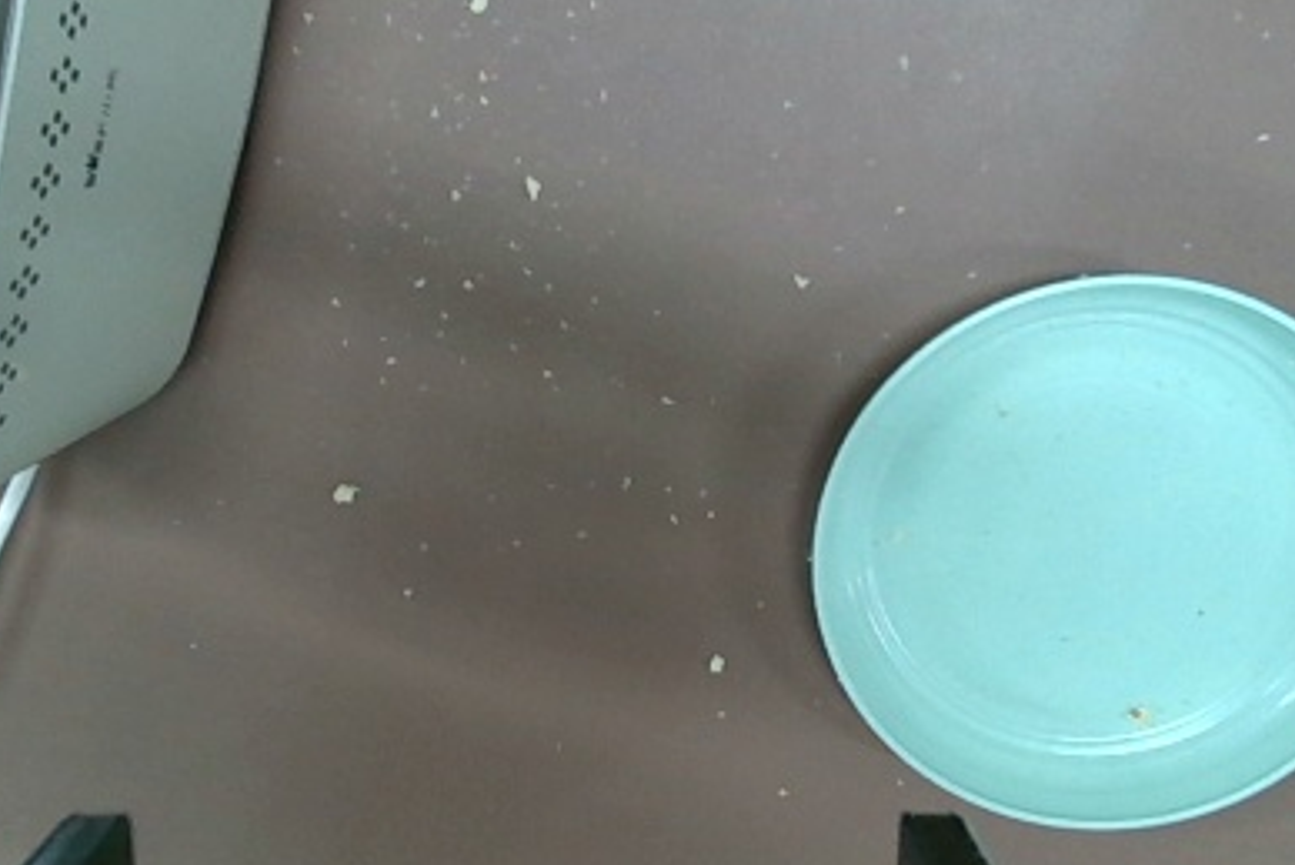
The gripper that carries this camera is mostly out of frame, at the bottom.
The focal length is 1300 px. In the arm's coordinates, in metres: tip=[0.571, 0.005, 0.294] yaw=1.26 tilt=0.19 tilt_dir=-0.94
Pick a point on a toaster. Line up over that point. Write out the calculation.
Toaster: at (91, 105)
Spot straight below the gripper: (669, 321)
Offset right in the picture ≈ -0.136 m
Offset up in the picture ≈ 0.084 m
Picture right, in the arm's axes = (cos(yaw), sin(yaw)) = (cos(1.26), sin(1.26)) = (0.306, 0.952)
Picture up, in the arm's axes = (-sin(yaw), cos(yaw)) = (-0.952, 0.306)
Move = offset right · picture right + offset up · picture up = -0.136 · (0.306, 0.952) + 0.084 · (-0.952, 0.306) = (-0.122, -0.104) m
Target = tip + move = (0.571, 0.005) + (-0.122, -0.104) = (0.449, -0.099) m
Length of the move = √((-0.122)² + (-0.104)²) = 0.160 m
Lined up already (within 0.02 m)? 0.160 ≥ 0.02, so no
